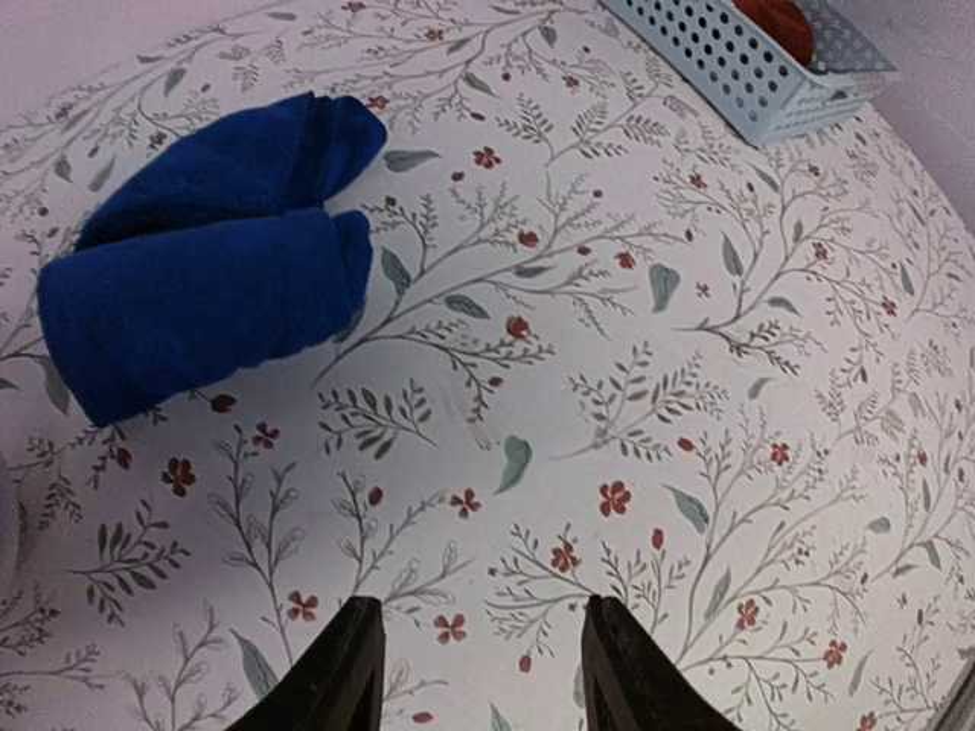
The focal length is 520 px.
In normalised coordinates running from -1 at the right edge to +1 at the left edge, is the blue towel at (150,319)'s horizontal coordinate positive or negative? Positive.
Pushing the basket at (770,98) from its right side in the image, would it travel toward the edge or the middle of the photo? The middle.
